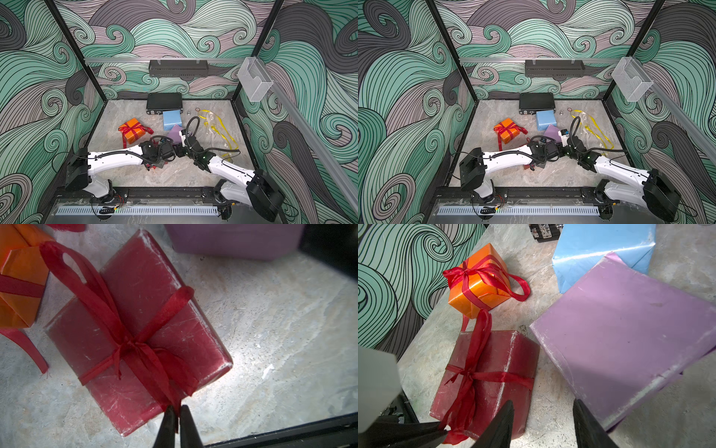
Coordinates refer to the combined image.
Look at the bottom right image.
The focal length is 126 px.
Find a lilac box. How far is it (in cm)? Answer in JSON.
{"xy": [628, 340], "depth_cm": 11.9}
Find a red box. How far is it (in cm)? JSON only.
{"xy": [513, 355], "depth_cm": 17.4}
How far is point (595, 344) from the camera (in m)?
0.130
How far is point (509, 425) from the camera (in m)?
0.085
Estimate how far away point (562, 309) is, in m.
0.163
